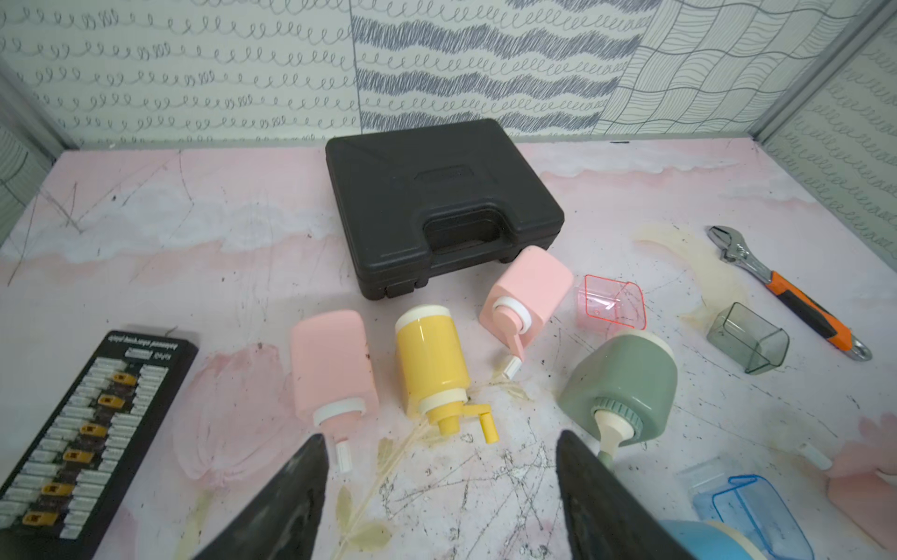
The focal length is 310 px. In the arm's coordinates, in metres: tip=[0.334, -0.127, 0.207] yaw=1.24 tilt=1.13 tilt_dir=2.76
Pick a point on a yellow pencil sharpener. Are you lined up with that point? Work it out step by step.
Yellow pencil sharpener: at (428, 345)
Spot straight below the gripper: (416, 498)
Error right in the picture ≈ 0.001 m
Error up in the picture ≈ 0.082 m
Picture right, in the arm's axes = (cos(yaw), sin(yaw)) = (cos(1.24), sin(1.24)) = (0.325, 0.946)
Picture up, in the arm's axes = (-sin(yaw), cos(yaw)) = (-0.946, 0.325)
Move = error right * picture right + error up * picture up = 0.001 * (0.325, 0.946) + 0.082 * (-0.946, 0.325) = (-0.077, 0.028) m
Goal = tip + move = (0.334, -0.127) + (-0.077, 0.028) = (0.257, -0.099) m
Distance to move = sqrt((-0.077)^2 + 0.028^2) = 0.082 m
Lined up (within 0.02 m)? 0.082 >= 0.02, so no
